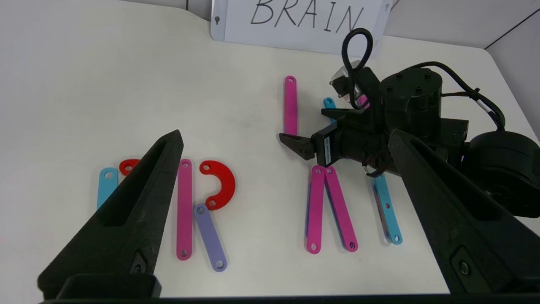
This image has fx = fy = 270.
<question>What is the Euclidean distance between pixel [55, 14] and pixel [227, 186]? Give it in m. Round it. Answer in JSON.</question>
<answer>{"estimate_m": 0.37}</answer>
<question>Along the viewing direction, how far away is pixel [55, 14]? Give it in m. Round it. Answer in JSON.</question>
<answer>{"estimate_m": 0.41}</answer>
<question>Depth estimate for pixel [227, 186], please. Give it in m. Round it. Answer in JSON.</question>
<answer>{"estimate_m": 0.37}</answer>
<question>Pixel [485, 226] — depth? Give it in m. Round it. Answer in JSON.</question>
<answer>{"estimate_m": 0.07}</answer>
